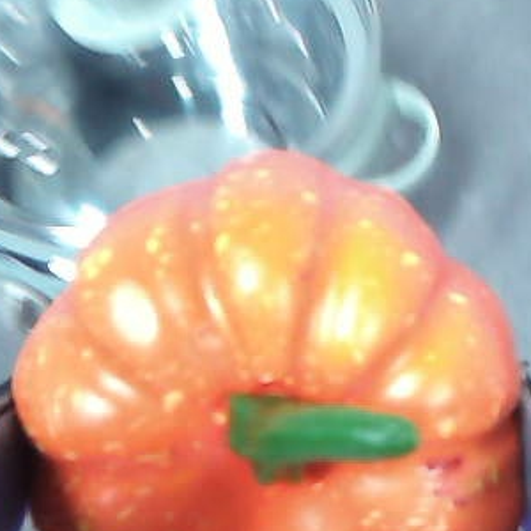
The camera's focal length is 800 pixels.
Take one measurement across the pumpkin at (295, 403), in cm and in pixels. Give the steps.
Physical size: about 7.6 cm
Edges: (15, 403), (517, 403)
Size in pixels = 517 - 15 = 502 px
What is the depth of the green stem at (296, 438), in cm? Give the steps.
Physical size: about 2.6 cm
Edges: (229, 438), (420, 438)
Size in pixels = 420 - 229 = 191 px
Depth = focal length * physical size / size in pixels = 800 * 2.6 / 191 = 10.9 cm
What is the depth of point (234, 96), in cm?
51.9
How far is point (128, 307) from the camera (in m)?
0.114
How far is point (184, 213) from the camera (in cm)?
12.2
